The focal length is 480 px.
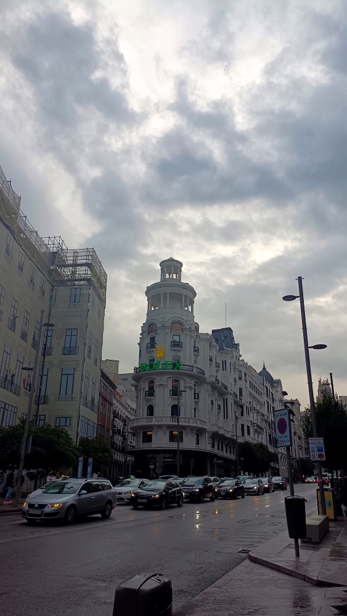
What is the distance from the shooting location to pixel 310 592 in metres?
7.23

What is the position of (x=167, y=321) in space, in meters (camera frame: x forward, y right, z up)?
(64.56, -0.75, -1.79)

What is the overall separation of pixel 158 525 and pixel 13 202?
3152cm

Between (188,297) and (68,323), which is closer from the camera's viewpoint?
(68,323)

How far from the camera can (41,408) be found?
145 ft

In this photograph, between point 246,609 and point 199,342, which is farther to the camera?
point 199,342

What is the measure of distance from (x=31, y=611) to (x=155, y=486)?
20034 millimetres

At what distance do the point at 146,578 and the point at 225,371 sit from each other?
75073mm

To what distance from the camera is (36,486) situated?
35625 mm

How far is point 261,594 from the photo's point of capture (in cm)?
704

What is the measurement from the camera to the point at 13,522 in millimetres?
16453

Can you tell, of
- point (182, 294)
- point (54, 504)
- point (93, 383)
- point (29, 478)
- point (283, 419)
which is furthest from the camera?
point (182, 294)

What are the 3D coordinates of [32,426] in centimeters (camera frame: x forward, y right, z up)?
(3011, -890, -748)

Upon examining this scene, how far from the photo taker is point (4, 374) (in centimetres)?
3678

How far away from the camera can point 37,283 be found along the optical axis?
4478cm

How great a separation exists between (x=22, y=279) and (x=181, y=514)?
2650 centimetres

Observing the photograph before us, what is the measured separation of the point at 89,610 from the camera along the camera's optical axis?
19.8 feet

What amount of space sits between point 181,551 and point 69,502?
5801 mm

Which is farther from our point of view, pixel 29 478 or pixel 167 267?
pixel 167 267

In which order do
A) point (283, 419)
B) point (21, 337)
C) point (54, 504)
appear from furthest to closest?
point (21, 337) > point (54, 504) > point (283, 419)

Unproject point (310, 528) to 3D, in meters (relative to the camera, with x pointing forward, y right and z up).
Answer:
(11.91, 3.41, -5.49)

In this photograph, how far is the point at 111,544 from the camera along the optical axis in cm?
1156

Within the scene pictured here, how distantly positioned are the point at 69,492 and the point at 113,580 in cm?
910
